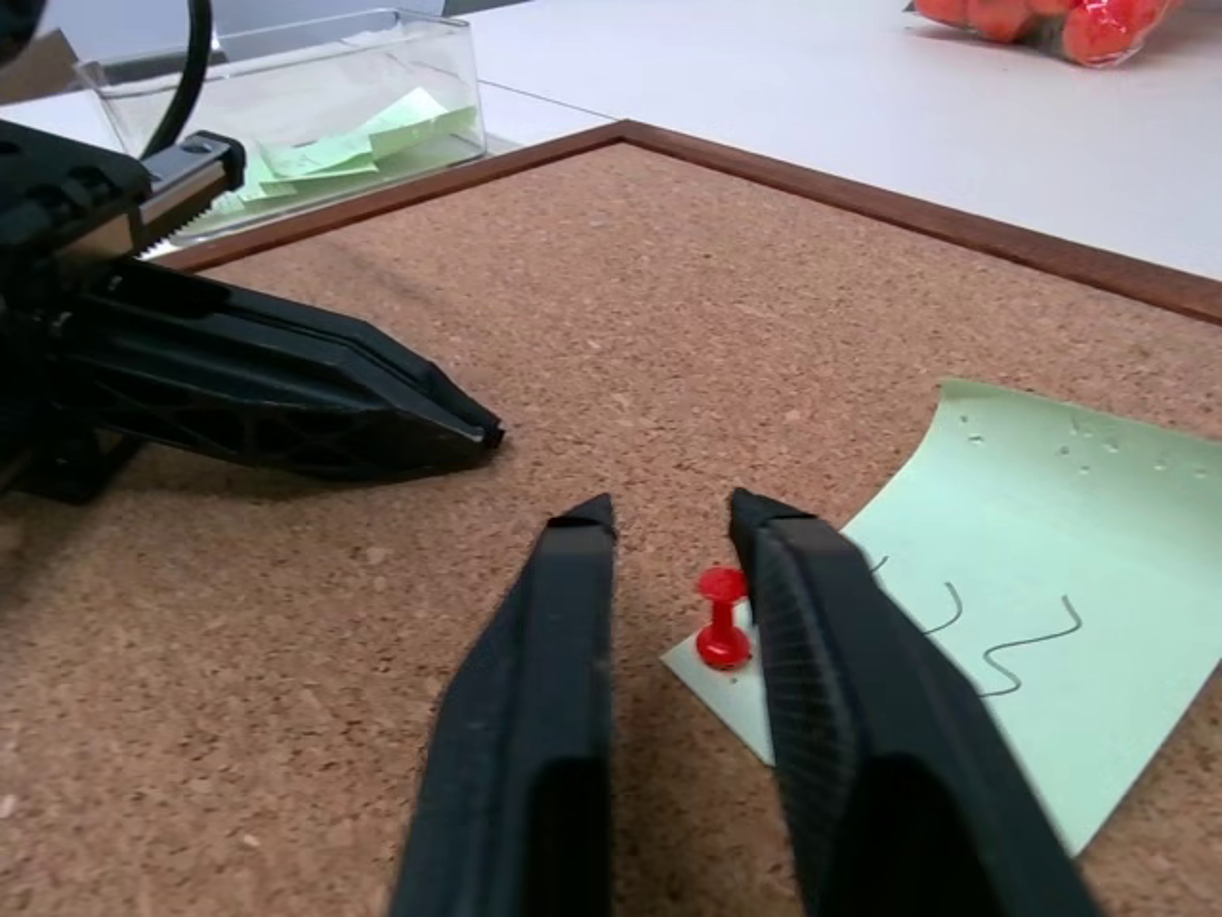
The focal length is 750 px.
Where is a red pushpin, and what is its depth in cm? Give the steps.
Pixel: (724, 614)
Opposite edges: (723, 566), (723, 671)
Span in the image = 671 - 566 = 105 px
True span: about 1.5 cm
Depth = focal length * true span / span in the image = 750 * 1.5 / 105 = 10.7 cm
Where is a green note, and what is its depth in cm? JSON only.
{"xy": [1039, 575], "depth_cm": 11.5}
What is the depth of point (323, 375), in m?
0.132
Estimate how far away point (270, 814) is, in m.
0.095
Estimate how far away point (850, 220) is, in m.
0.228
